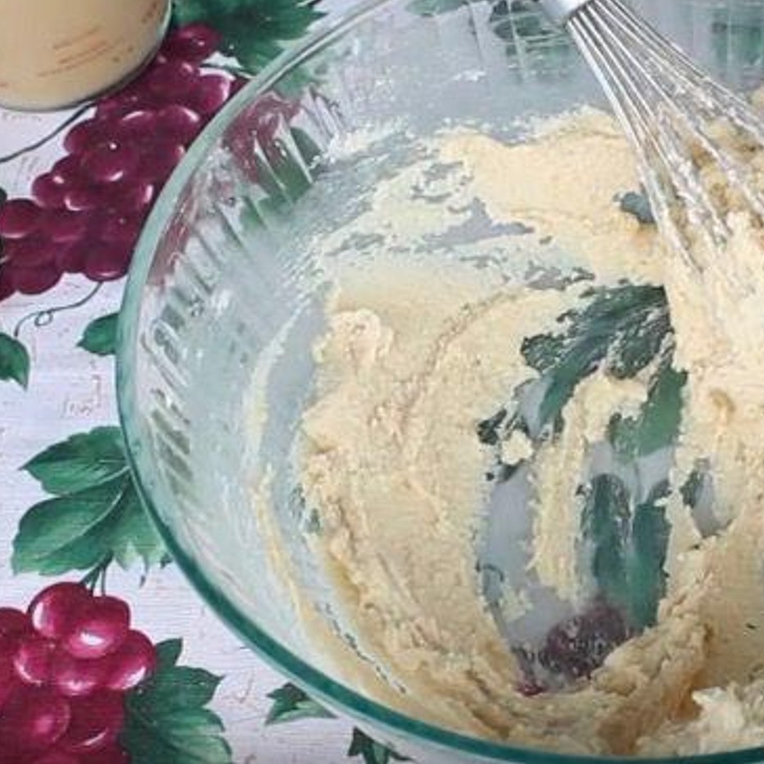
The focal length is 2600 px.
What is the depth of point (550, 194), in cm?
86.0
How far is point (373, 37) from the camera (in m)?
0.825
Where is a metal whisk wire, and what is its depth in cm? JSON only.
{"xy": [675, 122], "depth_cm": 80.9}
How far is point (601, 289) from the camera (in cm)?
86.4
